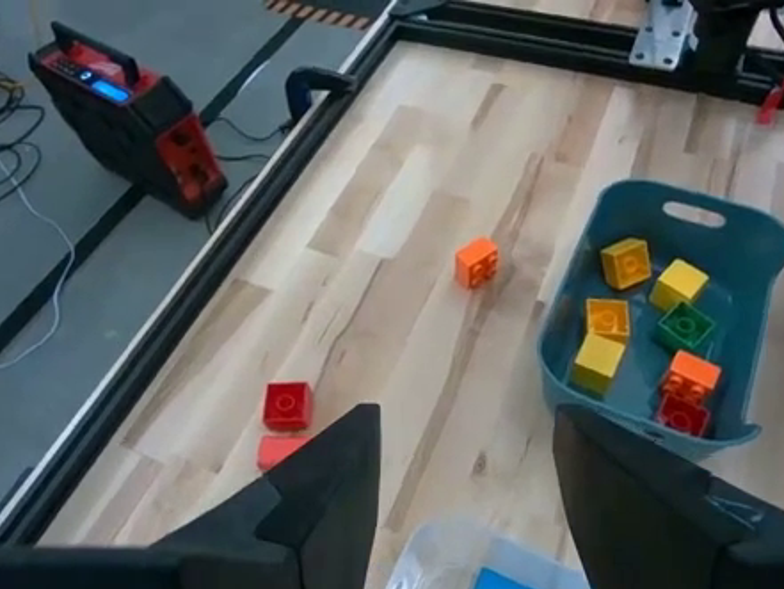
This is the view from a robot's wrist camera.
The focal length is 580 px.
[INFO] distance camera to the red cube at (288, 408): 43.5 cm
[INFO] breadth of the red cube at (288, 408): 3.8 cm
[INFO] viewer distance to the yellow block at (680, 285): 45.5 cm
